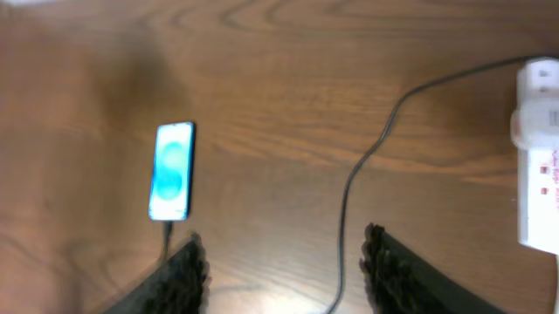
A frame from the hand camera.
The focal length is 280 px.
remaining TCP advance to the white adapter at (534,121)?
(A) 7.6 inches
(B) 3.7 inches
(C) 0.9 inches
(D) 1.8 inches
A
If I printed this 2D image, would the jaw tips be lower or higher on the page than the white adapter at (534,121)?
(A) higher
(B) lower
B
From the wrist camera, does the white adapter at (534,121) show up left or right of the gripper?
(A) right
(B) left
A
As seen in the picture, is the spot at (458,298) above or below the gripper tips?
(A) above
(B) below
B
